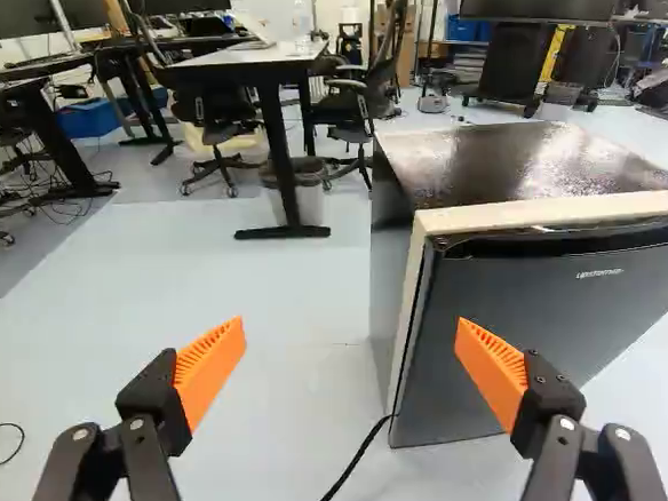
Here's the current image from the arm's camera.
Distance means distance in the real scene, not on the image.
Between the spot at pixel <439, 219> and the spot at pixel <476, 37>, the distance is 4.61 metres.
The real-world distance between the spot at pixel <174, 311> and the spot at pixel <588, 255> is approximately 1.44 metres.
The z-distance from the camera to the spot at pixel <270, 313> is 1.21 metres.
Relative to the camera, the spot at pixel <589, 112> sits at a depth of 3.39 metres.
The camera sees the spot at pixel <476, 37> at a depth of 3.57 metres.
